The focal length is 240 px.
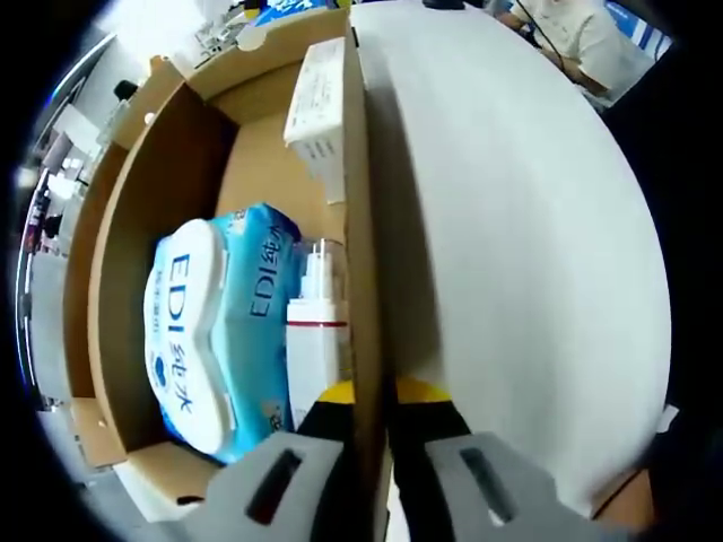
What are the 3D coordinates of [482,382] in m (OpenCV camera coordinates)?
(0.065, 0.064, 0.123)

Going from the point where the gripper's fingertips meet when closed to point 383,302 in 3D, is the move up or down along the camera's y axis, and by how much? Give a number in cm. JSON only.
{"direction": "up", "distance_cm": 3.5}

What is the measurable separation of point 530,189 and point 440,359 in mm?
137

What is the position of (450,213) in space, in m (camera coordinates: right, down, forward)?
(0.049, -0.040, 0.145)

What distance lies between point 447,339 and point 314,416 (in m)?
0.09

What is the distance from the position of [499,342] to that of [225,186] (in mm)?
250

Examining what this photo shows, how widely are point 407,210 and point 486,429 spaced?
151mm

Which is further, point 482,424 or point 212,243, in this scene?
point 482,424

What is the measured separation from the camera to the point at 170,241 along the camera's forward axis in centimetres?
9.6

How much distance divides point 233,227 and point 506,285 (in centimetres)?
15.6

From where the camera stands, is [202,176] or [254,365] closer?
[254,365]

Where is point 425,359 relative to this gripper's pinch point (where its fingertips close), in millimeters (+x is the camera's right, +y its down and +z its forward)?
(32, -2, 7)

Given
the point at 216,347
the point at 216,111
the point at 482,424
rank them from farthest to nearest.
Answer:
the point at 216,111 → the point at 482,424 → the point at 216,347

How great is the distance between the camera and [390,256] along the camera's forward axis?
145 millimetres

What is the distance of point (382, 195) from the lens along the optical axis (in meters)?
0.15

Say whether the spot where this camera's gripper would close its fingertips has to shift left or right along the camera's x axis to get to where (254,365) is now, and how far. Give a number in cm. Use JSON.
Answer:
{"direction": "left", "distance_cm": 5.1}

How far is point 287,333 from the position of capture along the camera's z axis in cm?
11.0

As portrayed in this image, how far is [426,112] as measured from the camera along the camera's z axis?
164 millimetres

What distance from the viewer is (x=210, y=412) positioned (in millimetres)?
71

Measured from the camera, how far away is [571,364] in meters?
0.11

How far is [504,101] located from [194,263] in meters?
0.28

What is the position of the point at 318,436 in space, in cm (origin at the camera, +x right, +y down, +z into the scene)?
(-1.8, 5.2, 6.3)

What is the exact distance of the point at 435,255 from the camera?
0.14 m

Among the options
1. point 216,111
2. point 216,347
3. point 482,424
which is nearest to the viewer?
point 216,347

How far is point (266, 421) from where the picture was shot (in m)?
0.09

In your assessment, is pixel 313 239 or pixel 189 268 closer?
pixel 189 268

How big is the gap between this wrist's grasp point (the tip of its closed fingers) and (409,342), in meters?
0.03
